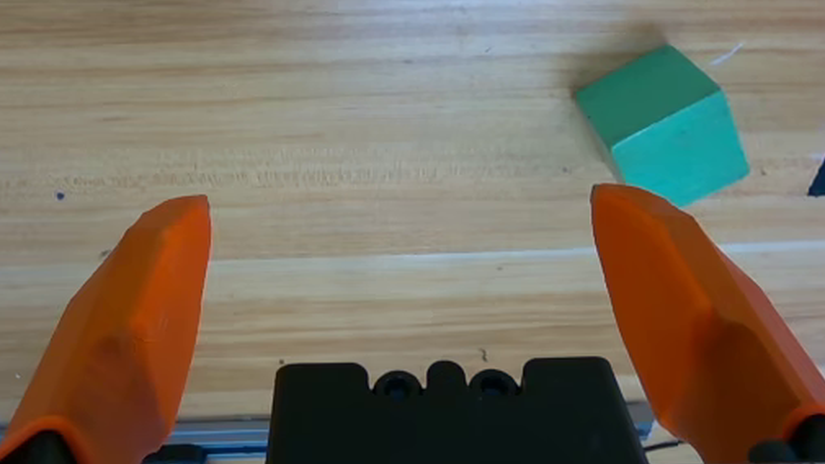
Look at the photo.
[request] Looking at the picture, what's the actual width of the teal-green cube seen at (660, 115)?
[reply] The width across the teal-green cube seen at (660, 115) works out to 0.041 m.
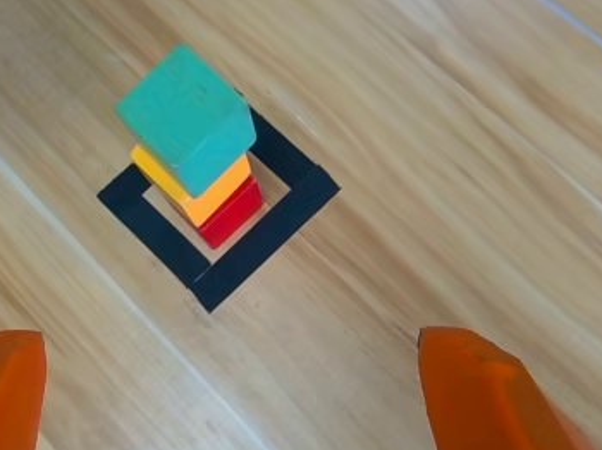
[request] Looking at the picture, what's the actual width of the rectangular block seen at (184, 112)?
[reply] The width across the rectangular block seen at (184, 112) works out to 0.051 m.
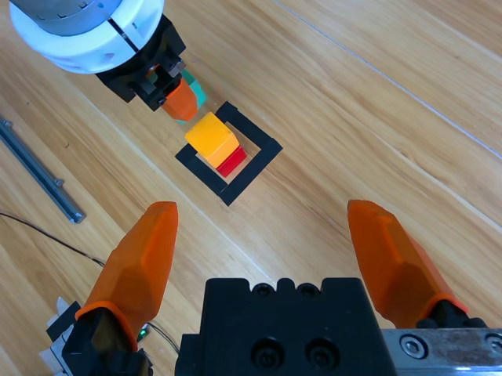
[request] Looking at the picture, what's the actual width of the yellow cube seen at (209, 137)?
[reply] The width across the yellow cube seen at (209, 137) works out to 0.049 m.
